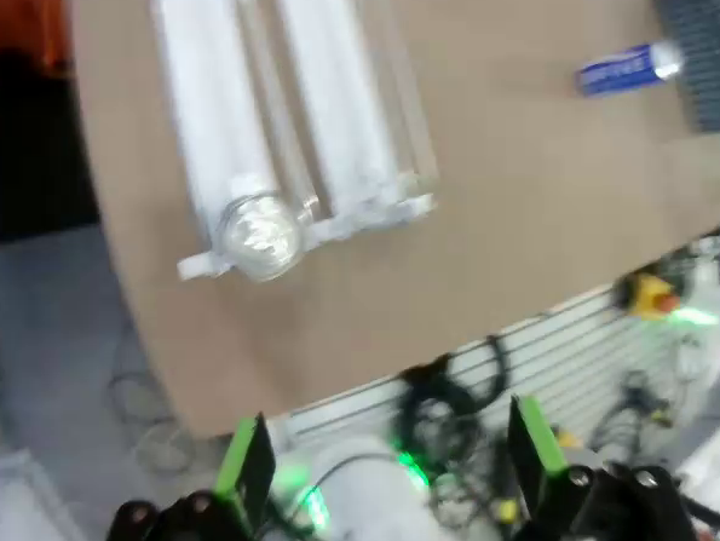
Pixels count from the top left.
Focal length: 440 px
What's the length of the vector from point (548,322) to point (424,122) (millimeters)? ~418mm
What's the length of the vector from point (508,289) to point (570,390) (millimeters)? ~364mm
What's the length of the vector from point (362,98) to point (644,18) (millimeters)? ~548mm
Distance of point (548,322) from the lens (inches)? ~26.5in
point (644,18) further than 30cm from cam yes
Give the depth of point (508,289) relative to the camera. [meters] ~0.479m
